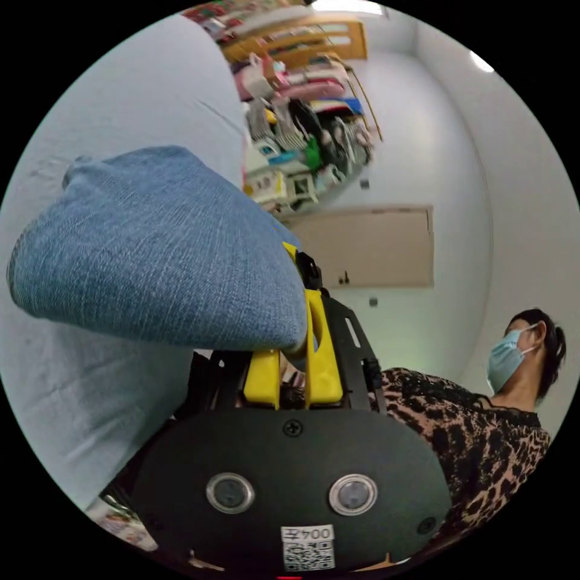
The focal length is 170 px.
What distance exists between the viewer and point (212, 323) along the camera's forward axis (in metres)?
0.051

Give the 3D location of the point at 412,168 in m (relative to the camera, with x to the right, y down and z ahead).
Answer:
(1.389, -1.473, 1.332)

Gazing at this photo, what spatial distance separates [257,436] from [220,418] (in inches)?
0.55

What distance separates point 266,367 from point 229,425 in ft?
0.103

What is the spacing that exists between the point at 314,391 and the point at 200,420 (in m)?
0.045

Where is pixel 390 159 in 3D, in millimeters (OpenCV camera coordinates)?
(1122, -1558, 1382)

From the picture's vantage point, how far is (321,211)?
5.979 ft

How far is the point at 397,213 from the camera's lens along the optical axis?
1581mm

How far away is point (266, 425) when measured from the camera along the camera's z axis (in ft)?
0.151

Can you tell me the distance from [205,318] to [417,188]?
234.7 centimetres

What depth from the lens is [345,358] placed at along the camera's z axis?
0.075m

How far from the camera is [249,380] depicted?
67 millimetres

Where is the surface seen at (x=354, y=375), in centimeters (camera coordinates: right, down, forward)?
(2.7, 3.5, 6.8)

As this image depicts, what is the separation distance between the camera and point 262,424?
46 millimetres

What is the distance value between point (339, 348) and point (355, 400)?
0.087 feet

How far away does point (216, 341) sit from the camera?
0.054m

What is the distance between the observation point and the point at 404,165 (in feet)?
4.449
